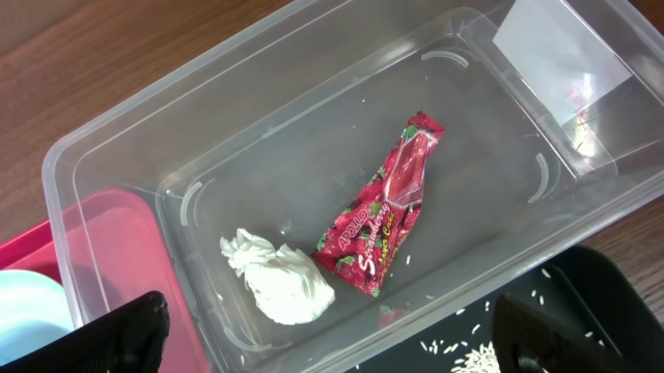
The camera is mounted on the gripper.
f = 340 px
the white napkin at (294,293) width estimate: 4.1cm
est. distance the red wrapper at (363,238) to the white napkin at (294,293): 6.3cm
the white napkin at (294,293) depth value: 21.3cm
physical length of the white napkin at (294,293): 7.5cm
